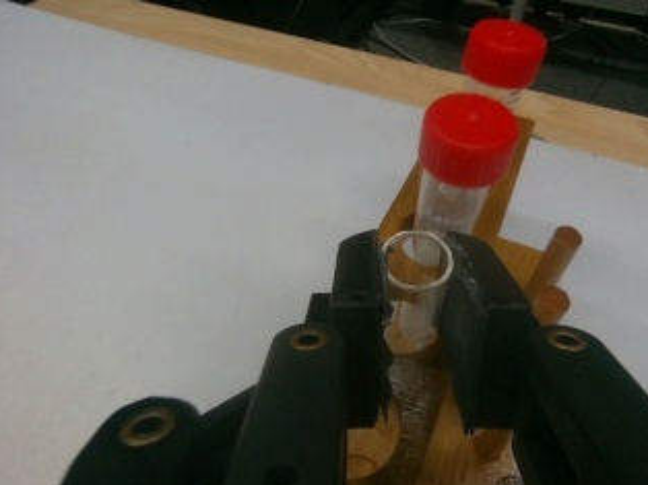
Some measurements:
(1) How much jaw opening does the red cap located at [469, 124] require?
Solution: 0.020m
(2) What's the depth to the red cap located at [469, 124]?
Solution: 0.095m
